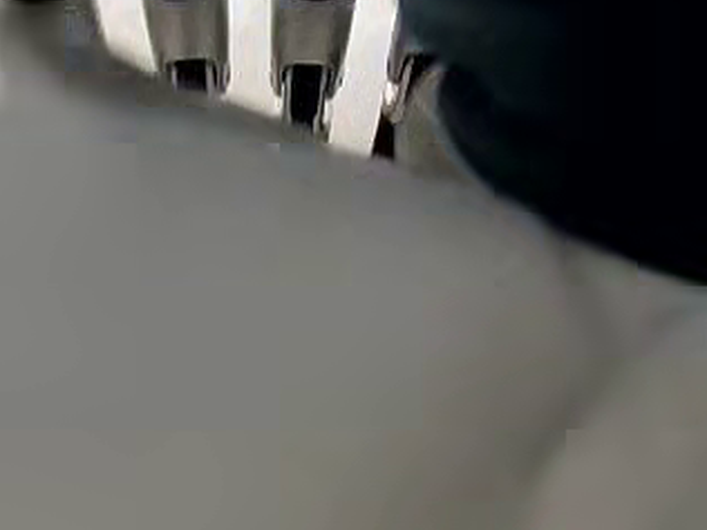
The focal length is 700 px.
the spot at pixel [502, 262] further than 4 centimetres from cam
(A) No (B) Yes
(B) Yes
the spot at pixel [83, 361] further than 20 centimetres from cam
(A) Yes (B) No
(B) No
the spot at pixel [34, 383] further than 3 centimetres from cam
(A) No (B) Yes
(B) Yes
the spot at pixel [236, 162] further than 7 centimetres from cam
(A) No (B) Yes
(B) Yes
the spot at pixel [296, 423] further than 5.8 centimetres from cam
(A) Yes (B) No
(A) Yes
